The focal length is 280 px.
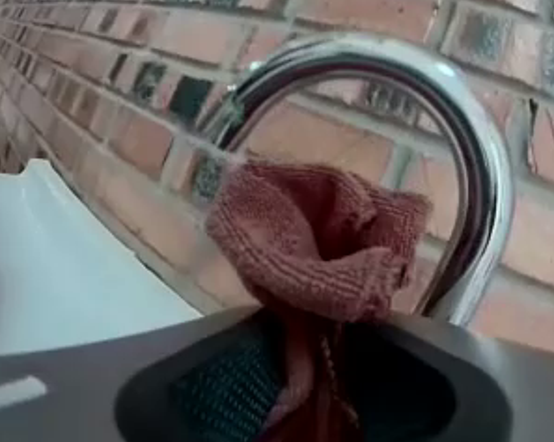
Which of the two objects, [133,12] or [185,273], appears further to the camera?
[133,12]

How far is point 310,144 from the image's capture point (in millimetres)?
202

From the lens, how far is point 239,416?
0.274 feet

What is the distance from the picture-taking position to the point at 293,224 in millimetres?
88

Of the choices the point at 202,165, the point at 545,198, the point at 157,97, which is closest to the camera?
the point at 545,198

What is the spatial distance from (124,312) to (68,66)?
1.297 feet

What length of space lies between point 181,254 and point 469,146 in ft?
0.791

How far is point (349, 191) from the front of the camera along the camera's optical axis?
89 mm

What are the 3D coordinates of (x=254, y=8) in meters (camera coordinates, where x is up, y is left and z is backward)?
(0.196, 0.028, -0.219)

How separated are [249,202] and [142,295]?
0.224 meters

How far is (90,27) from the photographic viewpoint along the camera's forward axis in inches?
13.78

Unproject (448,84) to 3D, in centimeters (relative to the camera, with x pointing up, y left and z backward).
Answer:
(5.1, -6.6, -8.7)

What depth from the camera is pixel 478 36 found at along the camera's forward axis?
5.56 inches

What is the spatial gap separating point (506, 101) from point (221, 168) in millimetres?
227

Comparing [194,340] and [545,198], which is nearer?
[194,340]

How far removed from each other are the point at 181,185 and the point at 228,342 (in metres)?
0.204

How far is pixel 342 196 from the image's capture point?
0.294ft

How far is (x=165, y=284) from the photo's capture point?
267mm

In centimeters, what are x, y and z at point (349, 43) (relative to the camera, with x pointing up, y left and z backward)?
(7.2, -2.8, -9.8)

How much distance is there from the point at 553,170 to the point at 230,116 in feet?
0.662

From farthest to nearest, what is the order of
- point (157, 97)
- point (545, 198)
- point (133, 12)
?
point (133, 12)
point (157, 97)
point (545, 198)

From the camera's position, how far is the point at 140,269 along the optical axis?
0.275 metres

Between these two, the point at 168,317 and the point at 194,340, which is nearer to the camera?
the point at 194,340
